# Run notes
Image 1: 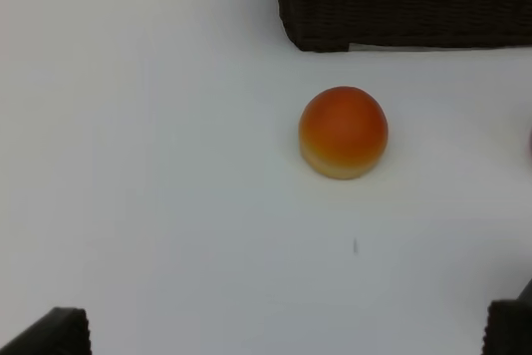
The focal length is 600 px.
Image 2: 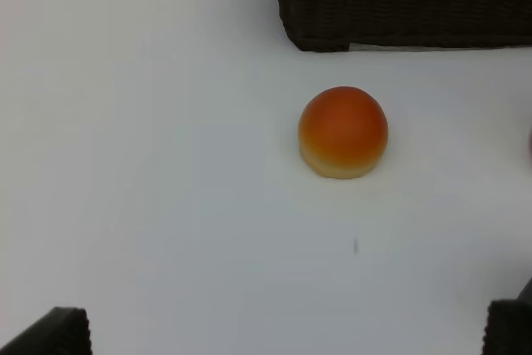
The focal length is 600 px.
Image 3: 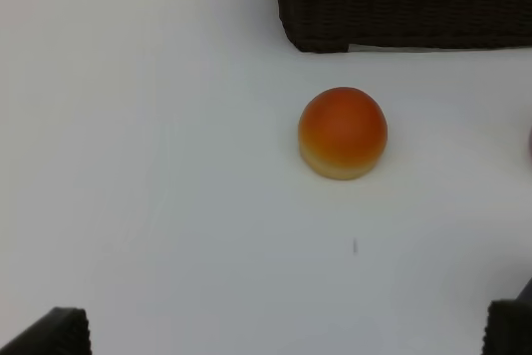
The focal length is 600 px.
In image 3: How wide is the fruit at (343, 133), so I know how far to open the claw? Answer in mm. 64 mm
